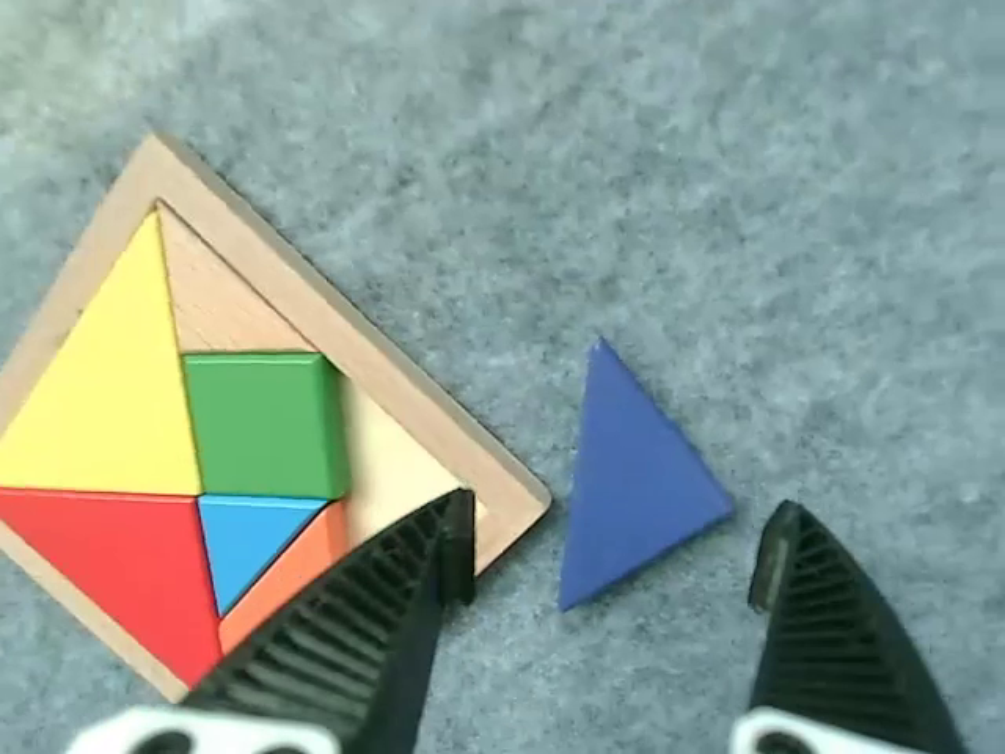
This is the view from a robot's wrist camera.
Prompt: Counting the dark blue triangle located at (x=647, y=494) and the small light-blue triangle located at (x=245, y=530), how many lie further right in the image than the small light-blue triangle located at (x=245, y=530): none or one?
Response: one

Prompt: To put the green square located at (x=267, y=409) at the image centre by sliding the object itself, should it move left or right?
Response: right

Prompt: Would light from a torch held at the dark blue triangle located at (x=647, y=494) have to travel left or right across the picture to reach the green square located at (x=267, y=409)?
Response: left

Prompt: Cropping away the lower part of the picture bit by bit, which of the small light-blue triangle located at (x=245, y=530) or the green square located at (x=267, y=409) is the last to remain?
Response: the green square

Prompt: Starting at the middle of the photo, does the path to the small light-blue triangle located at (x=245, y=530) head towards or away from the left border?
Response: towards

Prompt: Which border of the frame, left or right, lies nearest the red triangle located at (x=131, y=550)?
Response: left

